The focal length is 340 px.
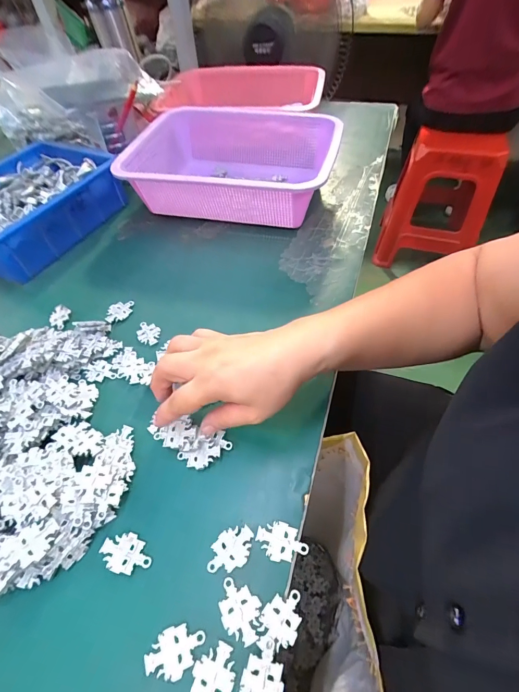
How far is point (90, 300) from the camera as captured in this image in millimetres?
420

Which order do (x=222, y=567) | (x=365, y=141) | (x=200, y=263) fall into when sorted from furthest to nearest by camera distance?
1. (x=365, y=141)
2. (x=200, y=263)
3. (x=222, y=567)

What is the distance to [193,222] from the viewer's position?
509 mm

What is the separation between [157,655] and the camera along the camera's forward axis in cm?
21.6

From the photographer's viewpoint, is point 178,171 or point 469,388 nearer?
point 469,388

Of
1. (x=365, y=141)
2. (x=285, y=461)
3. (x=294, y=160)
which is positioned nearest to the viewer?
(x=285, y=461)

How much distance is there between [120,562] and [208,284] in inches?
12.03

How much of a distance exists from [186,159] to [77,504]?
0.575 metres

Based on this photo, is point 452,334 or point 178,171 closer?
point 452,334

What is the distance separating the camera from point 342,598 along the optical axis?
2.016 ft

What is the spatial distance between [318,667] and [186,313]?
63.5 centimetres

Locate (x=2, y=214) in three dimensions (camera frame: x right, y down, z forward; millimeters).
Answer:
(-329, -169, 431)

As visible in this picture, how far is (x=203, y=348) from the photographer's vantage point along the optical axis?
10.71 inches

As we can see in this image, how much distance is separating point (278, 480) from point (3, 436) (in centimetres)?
23.9

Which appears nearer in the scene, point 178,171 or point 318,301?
point 318,301

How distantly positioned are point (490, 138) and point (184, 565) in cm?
148.0

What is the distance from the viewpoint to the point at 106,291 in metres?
0.430

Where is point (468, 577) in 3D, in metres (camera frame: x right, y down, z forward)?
(0.101, 0.112, 0.163)

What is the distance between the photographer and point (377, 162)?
0.596m

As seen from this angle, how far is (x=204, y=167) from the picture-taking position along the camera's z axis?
60.8 cm

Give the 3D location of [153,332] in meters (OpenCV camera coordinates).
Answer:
(-0.120, -0.015, 0.382)

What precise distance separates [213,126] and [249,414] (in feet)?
1.688

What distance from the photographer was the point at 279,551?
0.246 meters
